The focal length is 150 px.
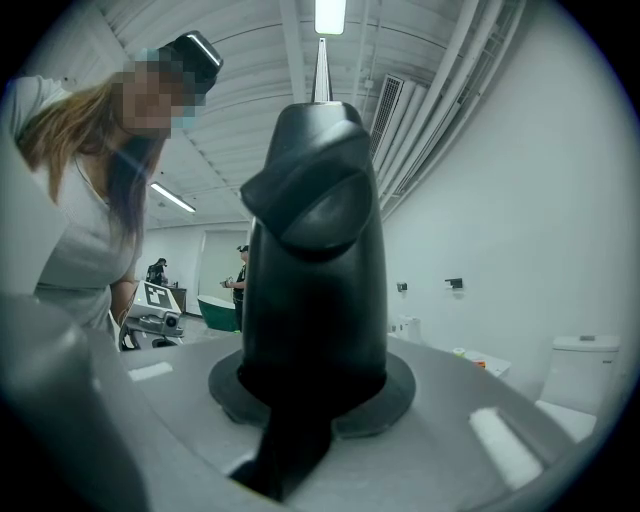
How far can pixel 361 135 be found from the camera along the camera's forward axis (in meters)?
0.070

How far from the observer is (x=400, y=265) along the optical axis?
7.912ft

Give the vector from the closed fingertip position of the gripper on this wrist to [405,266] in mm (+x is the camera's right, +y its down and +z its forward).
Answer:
(1407, 177, 2139)

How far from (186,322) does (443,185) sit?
517.6 centimetres

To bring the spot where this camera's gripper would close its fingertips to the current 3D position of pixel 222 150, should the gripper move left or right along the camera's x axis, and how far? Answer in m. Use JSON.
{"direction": "left", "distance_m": 1.338}

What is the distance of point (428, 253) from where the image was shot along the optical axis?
5.511ft

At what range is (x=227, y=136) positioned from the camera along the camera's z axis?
1.427m

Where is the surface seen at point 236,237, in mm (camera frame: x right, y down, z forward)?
(-2195, -394, 3672)

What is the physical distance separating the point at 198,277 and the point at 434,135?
213.09 inches

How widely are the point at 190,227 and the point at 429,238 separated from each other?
5666 millimetres

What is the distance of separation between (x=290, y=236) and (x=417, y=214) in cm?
239.0

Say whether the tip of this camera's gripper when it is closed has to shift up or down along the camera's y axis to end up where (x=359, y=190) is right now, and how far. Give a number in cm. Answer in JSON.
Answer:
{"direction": "up", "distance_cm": 8.5}

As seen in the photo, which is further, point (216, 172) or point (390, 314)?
point (390, 314)

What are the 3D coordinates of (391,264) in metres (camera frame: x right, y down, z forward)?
(1.401, 0.236, 2.753)

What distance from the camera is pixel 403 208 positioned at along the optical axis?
228.4 cm

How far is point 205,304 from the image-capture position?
8.471 ft

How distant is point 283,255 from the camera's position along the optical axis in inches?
2.78

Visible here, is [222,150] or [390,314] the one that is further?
[390,314]

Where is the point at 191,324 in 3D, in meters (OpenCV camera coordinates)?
(-2.824, 1.595, 2.527)

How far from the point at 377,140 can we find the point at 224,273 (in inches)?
162.66

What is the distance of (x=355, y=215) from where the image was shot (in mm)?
72

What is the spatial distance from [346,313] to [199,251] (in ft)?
15.873

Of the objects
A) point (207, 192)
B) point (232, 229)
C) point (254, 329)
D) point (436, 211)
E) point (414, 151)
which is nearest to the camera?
point (254, 329)

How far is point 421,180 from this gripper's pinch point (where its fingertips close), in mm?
2399

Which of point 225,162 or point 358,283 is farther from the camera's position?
point 225,162

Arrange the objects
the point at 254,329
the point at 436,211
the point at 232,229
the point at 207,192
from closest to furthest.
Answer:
the point at 254,329 → the point at 436,211 → the point at 207,192 → the point at 232,229

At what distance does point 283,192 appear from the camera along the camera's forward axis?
0.071m
